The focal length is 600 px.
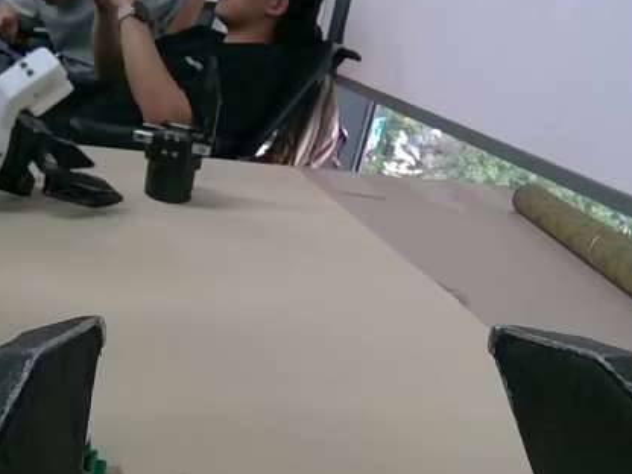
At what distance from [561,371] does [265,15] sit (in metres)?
1.240

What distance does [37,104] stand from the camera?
1.636 feet

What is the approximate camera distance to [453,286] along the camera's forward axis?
52.9cm

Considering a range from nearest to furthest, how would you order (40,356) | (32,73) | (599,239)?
(40,356), (32,73), (599,239)

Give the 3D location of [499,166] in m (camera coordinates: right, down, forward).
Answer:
(0.331, -0.127, 1.124)

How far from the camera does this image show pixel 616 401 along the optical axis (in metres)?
0.073

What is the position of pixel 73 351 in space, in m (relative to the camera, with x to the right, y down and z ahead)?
(-0.035, 0.017, 0.084)

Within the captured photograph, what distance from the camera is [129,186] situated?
58.6 cm

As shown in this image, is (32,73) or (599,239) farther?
(599,239)

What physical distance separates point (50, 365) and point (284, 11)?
1.250 metres

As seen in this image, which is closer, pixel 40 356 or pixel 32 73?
pixel 40 356

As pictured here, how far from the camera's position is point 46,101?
0.506 metres

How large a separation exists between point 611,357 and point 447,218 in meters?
0.670

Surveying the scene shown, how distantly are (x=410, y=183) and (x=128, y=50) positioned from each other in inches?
27.48

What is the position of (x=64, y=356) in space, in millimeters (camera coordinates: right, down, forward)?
(-35, 17, 80)

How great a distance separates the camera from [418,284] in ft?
1.689

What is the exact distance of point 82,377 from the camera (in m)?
0.087

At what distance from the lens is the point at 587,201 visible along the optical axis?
37.28 inches

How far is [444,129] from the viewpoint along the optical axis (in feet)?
3.966

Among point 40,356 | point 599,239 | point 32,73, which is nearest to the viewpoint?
point 40,356

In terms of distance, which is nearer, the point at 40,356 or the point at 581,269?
the point at 40,356

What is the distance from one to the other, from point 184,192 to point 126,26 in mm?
783

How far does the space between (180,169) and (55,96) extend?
12.6cm
